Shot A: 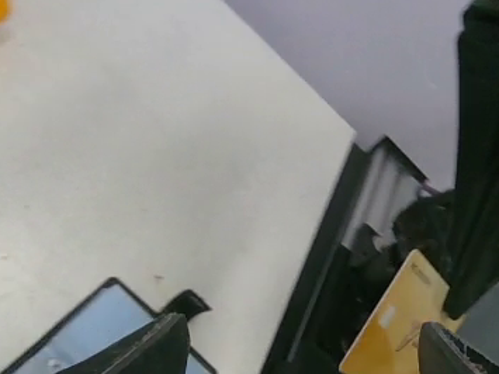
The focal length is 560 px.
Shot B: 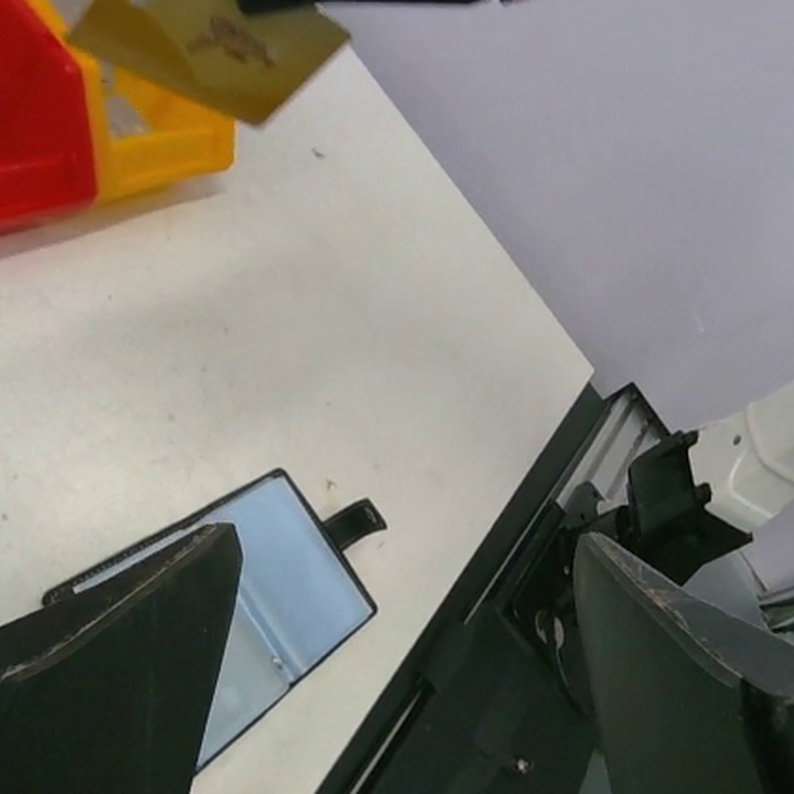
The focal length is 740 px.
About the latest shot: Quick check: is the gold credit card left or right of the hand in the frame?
left

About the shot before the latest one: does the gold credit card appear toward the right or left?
right

